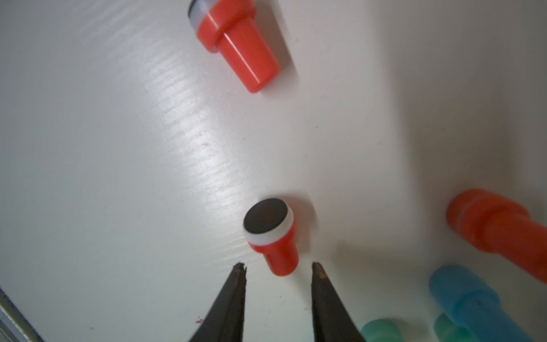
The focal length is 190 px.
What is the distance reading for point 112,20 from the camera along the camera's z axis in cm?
9.1

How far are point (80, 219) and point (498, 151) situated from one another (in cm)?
24.1

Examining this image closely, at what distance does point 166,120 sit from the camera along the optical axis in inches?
4.00

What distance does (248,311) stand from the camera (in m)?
0.135

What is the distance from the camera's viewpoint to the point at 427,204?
0.106m

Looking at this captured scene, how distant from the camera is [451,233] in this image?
0.358 ft

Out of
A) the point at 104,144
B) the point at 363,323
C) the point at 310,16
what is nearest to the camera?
the point at 310,16

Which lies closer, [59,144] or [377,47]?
[377,47]

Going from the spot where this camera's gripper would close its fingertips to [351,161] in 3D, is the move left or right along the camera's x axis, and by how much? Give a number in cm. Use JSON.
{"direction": "right", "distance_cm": 3.9}

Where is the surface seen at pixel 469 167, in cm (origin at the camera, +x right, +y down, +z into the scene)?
(9.9, 0.0, 9.9)

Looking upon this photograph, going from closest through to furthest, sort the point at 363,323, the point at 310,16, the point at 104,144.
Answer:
the point at 310,16 < the point at 104,144 < the point at 363,323

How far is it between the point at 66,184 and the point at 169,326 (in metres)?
0.113

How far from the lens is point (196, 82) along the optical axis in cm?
9.6

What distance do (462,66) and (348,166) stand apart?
6.6 centimetres

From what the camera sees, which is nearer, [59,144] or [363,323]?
[59,144]

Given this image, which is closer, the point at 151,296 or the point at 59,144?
the point at 59,144

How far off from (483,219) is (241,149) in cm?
12.0

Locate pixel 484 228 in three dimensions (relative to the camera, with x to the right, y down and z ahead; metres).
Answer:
(0.096, 0.027, 0.089)

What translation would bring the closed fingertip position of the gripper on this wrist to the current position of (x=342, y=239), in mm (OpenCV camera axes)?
(38, -10, 20)

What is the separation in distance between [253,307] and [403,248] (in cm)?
10.5

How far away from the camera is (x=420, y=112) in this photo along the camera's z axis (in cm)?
9.4

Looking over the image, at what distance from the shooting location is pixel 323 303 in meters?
0.070

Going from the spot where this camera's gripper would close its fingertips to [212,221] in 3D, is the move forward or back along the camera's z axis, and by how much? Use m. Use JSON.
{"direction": "forward", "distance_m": 0.021}

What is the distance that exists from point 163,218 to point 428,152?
15.3 centimetres

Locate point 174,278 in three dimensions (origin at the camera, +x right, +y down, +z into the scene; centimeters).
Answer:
(-7.0, 7.0, 12.9)

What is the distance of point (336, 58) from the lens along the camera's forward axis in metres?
0.090

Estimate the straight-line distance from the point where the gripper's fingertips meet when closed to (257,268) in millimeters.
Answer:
34
